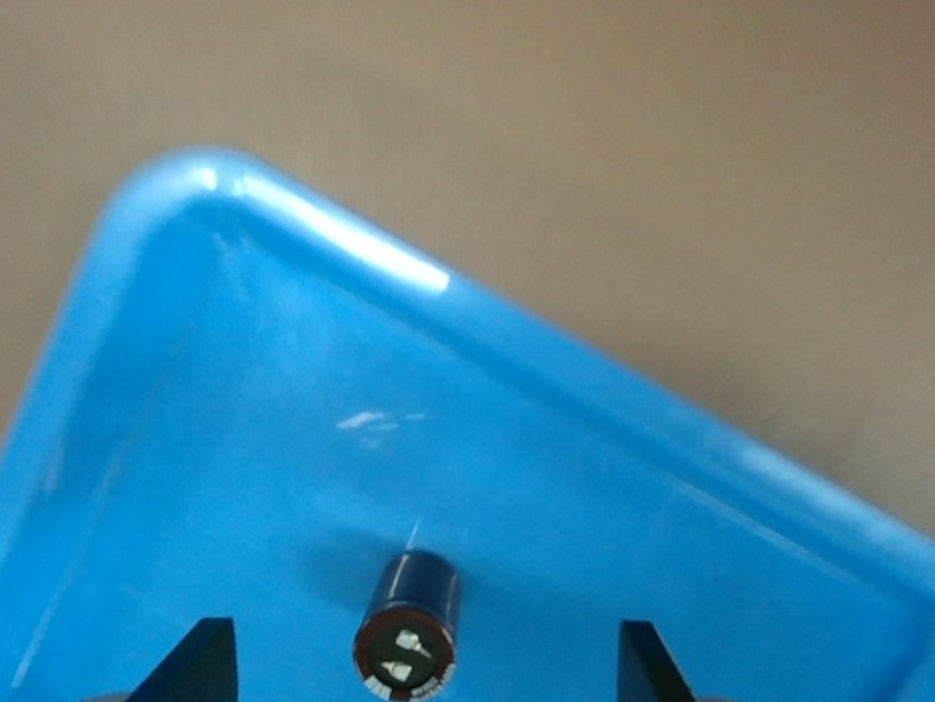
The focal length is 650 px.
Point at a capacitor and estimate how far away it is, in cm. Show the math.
Position in the image: (404, 640)
Edge pixels: (364, 622), (454, 630)
Apparent span = √((454 - 364)² + (630 - 622)²) = 90 px
Physical span ≈ 2.7 cm
Depth = focal length · physical span / apparent span = 650 · 2.7 / 90 = 19.5 cm
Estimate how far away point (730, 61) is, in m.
0.208
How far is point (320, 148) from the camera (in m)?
0.216
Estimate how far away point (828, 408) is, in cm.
22.3
